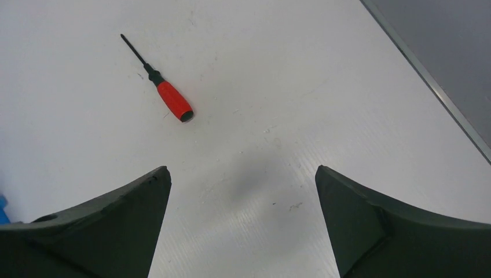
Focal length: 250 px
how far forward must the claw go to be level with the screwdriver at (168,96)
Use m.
0.151 meters or so.
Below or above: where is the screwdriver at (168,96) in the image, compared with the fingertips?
In the image, the screwdriver at (168,96) is above the fingertips.
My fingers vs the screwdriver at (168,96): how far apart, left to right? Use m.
Roughly 0.092 meters left.
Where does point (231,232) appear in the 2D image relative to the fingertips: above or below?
Point (231,232) appears below the fingertips in the 2D image.
